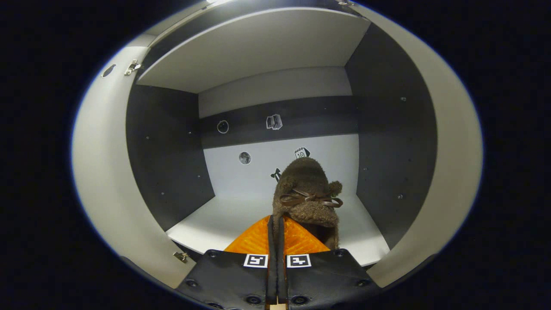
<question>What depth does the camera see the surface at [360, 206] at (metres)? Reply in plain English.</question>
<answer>The surface at [360, 206] appears at a camera distance of 0.307 m.</answer>
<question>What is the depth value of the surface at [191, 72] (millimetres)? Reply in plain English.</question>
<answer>The camera sees the surface at [191, 72] at a depth of 230 mm.</answer>
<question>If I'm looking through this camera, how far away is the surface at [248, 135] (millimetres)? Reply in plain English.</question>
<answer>The camera is separated from the surface at [248, 135] by 399 mm.</answer>
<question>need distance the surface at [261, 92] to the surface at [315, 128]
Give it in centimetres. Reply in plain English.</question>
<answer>Measured in 3D, the distance from the surface at [261, 92] to the surface at [315, 128] is 19.6 cm.</answer>
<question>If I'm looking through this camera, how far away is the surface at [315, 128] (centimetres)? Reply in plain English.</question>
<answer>The camera is separated from the surface at [315, 128] by 35.7 cm.</answer>
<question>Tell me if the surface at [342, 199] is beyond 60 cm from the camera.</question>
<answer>No.</answer>
